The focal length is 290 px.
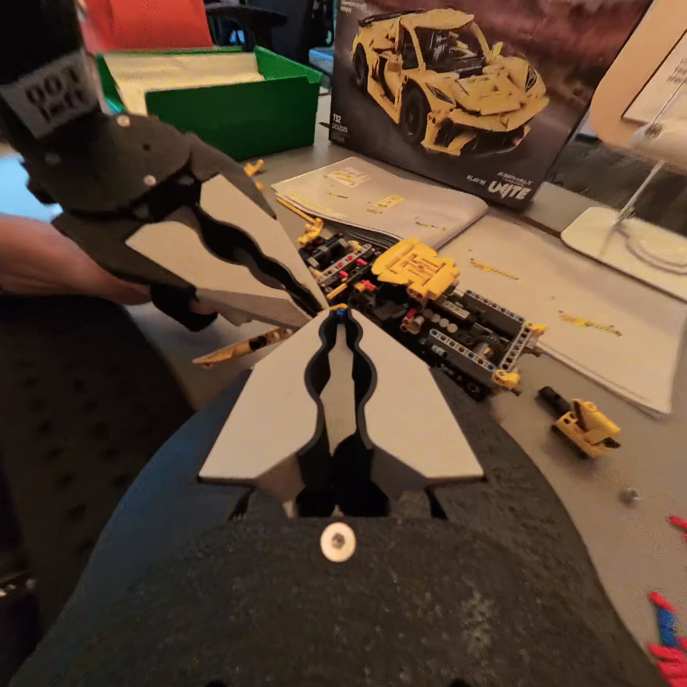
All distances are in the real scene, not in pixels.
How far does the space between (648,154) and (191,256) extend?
451 millimetres

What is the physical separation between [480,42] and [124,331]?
529mm

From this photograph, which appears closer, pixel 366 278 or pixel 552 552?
pixel 552 552

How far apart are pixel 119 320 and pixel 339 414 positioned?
0.202 meters

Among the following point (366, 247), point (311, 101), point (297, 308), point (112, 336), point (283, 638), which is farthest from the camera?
point (311, 101)

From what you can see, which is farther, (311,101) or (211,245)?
(311,101)

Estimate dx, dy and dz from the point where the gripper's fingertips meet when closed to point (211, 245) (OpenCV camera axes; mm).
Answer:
(-79, -45, 23)

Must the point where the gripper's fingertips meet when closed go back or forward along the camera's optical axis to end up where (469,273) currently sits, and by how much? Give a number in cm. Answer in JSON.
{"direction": "forward", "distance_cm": 18.5}

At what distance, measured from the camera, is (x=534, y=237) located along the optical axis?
39.7 cm

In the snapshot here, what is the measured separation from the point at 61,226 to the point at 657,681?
0.222 m

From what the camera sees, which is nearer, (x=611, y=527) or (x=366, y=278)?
(x=611, y=527)

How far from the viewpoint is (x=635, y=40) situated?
0.957 feet

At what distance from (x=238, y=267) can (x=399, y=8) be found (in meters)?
0.501

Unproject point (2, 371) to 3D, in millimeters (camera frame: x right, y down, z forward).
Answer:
(-243, 20, 206)

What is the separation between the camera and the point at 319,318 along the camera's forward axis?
12.3cm

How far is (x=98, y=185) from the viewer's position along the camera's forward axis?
0.139 m

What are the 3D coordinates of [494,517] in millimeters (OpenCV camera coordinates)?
(30, 34, 56)

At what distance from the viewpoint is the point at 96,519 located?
0.517ft

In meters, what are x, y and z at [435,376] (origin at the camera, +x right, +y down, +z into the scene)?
(0.030, 0.011, 0.093)

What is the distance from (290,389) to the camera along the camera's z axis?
0.087 meters

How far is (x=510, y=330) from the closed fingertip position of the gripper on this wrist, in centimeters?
17.9

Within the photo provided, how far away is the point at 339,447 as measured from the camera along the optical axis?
0.691 feet

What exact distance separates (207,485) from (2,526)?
24.3cm

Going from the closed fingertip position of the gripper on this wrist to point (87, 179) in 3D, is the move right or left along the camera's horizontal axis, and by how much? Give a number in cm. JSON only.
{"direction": "left", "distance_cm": 12.2}

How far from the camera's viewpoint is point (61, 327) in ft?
0.759

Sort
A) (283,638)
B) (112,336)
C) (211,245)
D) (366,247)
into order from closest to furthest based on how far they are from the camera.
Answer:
(283,638)
(211,245)
(112,336)
(366,247)

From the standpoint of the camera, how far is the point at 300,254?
0.308 m
